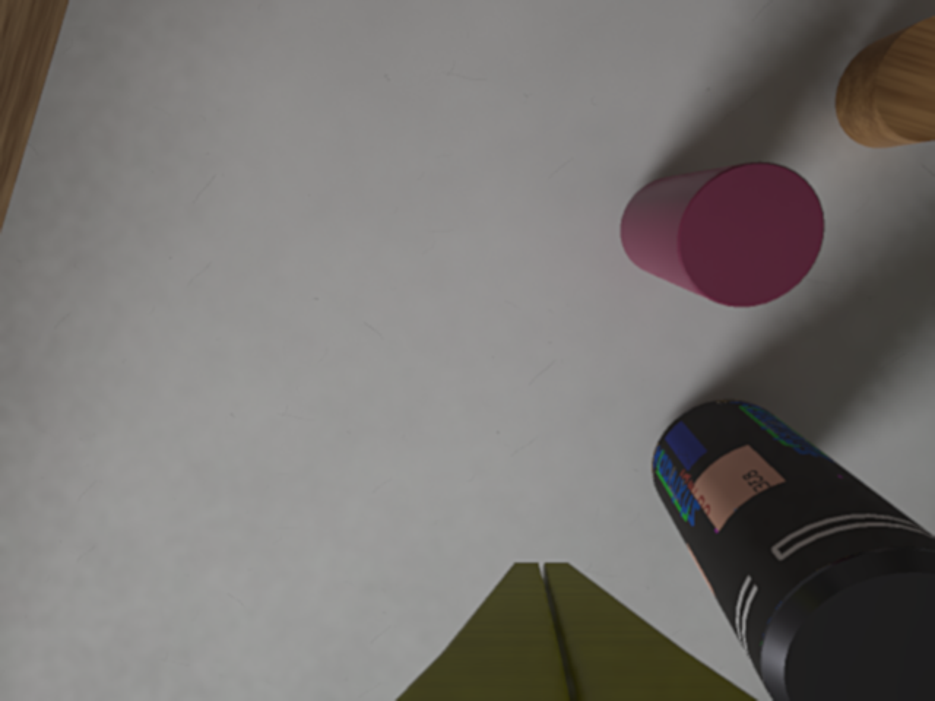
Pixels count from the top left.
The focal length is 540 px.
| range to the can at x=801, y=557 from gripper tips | 4 inches. |
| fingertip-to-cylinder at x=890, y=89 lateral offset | Right by 5 inches. |
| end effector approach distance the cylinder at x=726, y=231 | 3 inches. |
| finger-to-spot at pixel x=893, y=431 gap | 10 inches. |
